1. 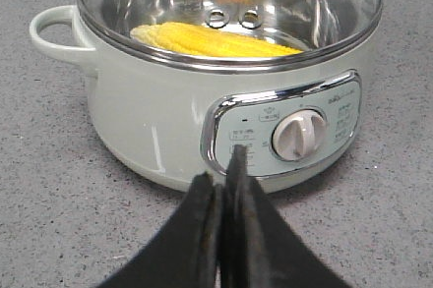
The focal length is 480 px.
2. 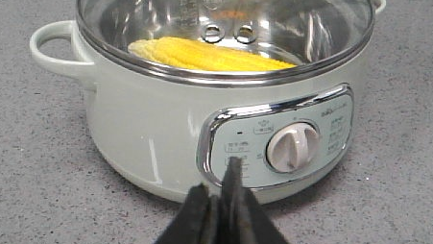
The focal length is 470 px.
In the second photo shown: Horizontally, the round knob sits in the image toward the right.
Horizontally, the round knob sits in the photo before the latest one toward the right.
